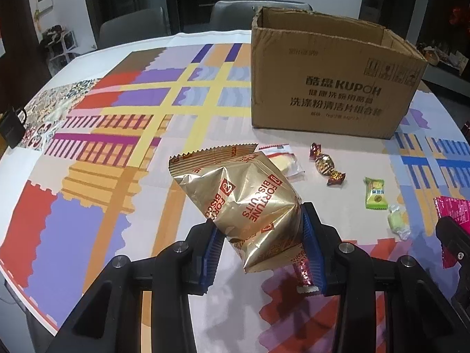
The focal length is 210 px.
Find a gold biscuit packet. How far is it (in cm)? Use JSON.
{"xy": [241, 192], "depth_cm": 9.2}
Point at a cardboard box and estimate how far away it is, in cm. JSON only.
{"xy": [333, 74], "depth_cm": 23.4}
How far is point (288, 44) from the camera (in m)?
0.211
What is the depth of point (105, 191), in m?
0.235
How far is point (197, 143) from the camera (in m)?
0.295
